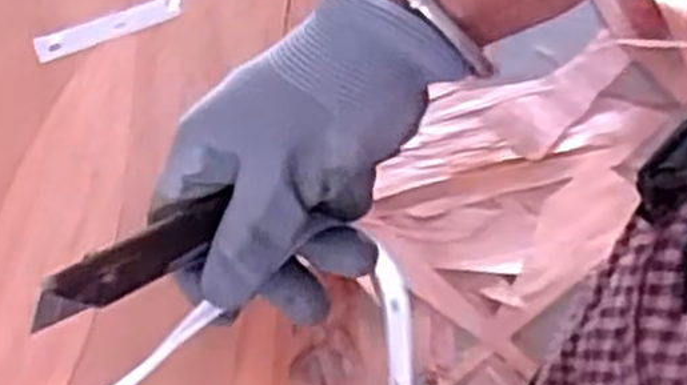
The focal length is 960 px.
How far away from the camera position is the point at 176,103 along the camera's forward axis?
0.44 metres

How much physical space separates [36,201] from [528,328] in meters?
0.94

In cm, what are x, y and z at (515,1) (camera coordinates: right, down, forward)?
(5.7, -6.6, 34.2)

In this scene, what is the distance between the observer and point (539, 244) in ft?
4.33

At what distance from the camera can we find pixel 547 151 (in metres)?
1.39

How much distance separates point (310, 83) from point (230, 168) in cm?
4.6

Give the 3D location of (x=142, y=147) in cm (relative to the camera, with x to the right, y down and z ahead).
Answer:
(-9.1, -2.0, 42.7)

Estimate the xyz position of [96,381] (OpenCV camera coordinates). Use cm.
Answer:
(-10.0, 7.7, 38.7)

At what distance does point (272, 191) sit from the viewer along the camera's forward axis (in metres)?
0.33

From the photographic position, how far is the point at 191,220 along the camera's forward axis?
1.139ft

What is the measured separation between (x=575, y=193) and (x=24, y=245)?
3.438ft

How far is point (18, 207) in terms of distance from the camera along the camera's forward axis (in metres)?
0.41

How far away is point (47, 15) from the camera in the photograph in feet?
1.47

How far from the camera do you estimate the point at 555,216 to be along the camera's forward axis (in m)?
1.34

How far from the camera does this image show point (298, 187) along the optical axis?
32.8 centimetres
